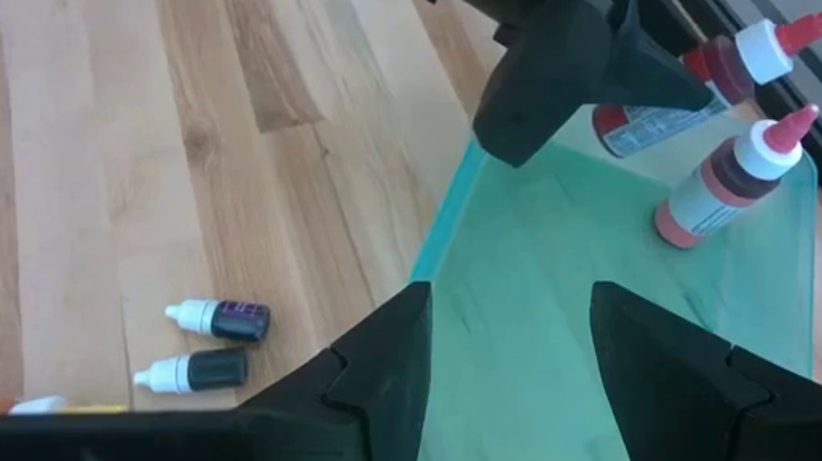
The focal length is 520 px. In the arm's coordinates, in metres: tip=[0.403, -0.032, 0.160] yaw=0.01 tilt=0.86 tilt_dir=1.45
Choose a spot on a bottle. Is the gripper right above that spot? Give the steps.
Bottle: at (739, 174)
Where the gripper would land: (428, 407)
Gap right in the picture ≈ 0.143 m
Gap up in the picture ≈ 0.103 m
Picture right, in the arm's axes = (cos(yaw), sin(yaw)) = (cos(0.01), sin(0.01)) = (1.000, 0.010)
Picture up, in the arm's axes = (-sin(yaw), cos(yaw)) = (-0.010, 1.000)
Move = gap right × picture right + gap up × picture up = 0.143 × (1.000, 0.010) + 0.103 × (-0.010, 1.000) = (0.142, 0.104) m
Goal = tip + move = (0.403, -0.032) + (0.142, 0.104) = (0.545, 0.072) m
Length of the move = √(0.142² + 0.104²) = 0.176 m
Lined up (within 0.02 m)? 0.176 ≥ 0.02, so no
